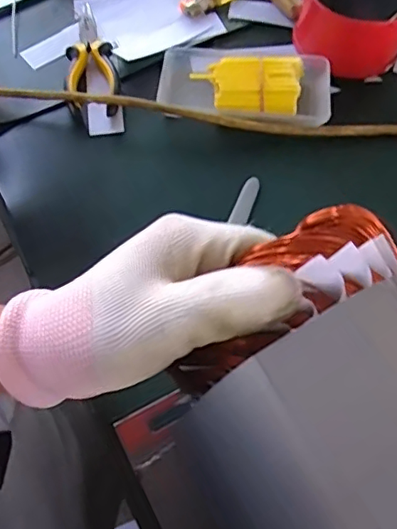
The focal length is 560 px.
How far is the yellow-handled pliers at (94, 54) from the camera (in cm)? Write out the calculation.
Edge pixels: (85, 4), (112, 117)
Real span parallel to the image plane ≈ 11.7 cm
Apparent span = sqrt((112 - 85)^2 + (117 - 4)^2) = 116 px
Distance from the camera = focal length * real span / apparent span = 560 * 11.7 / 116 = 56.5 cm
